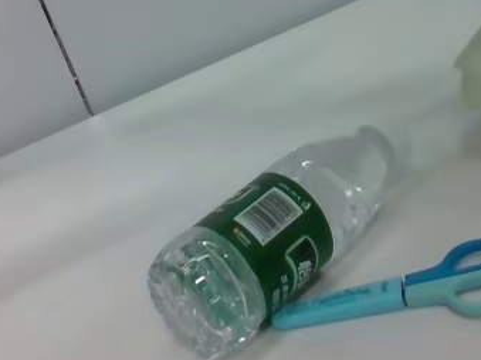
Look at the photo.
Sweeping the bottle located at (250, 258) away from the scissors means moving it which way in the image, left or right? left
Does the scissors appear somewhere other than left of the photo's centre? yes
